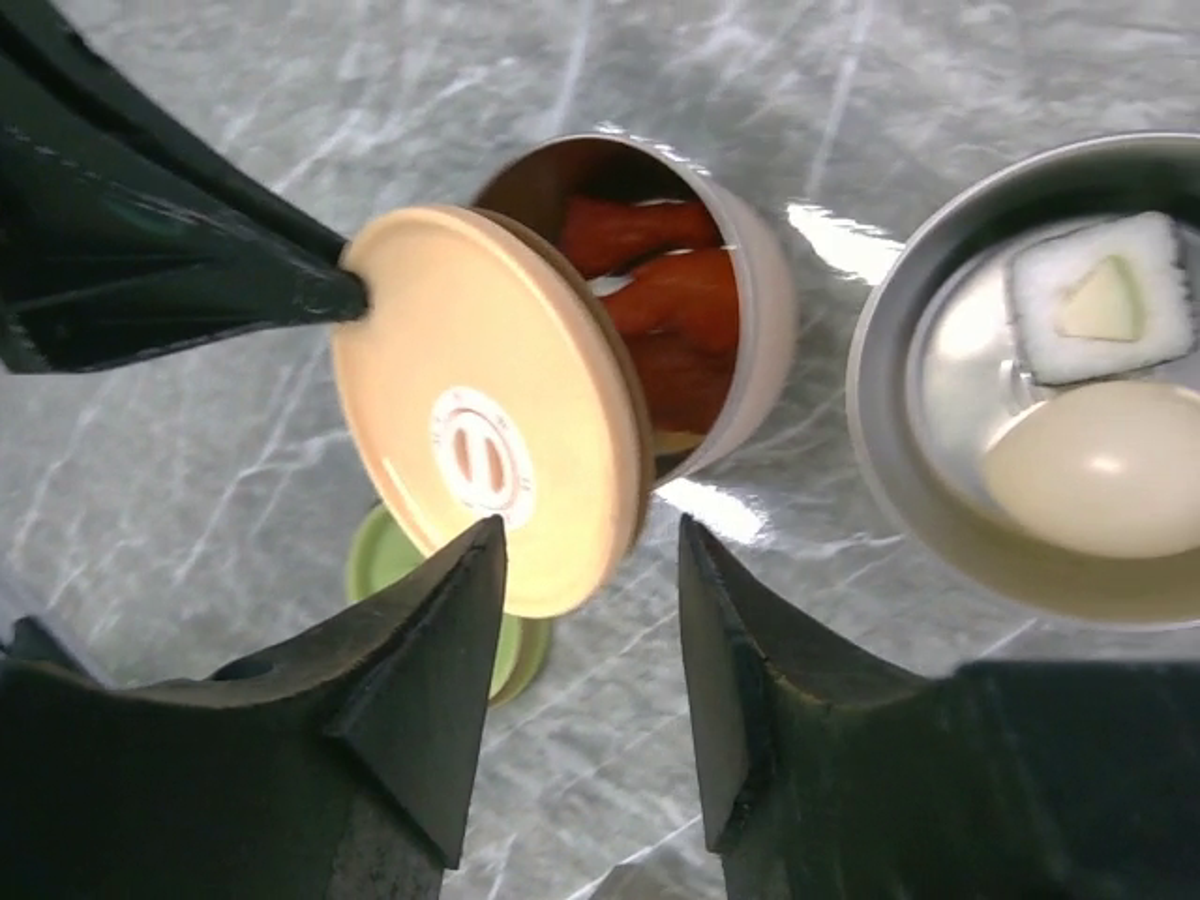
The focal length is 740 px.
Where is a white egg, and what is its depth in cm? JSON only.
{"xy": [1094, 473], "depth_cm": 19.0}
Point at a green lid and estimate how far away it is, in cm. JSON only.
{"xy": [385, 554], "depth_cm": 36.2}
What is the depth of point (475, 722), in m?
0.115
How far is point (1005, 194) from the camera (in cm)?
18.4
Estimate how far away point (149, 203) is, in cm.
16.6
